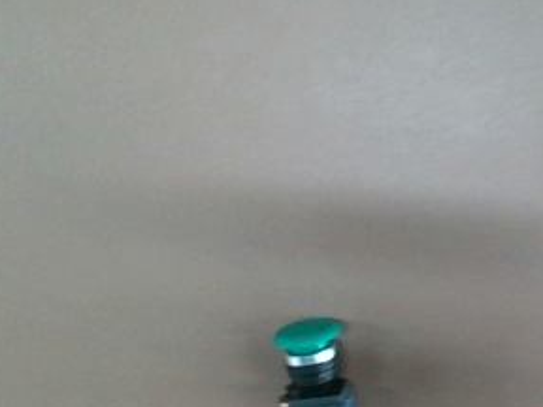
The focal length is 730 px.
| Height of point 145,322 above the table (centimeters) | 0.0 |
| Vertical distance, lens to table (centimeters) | 41.3 |
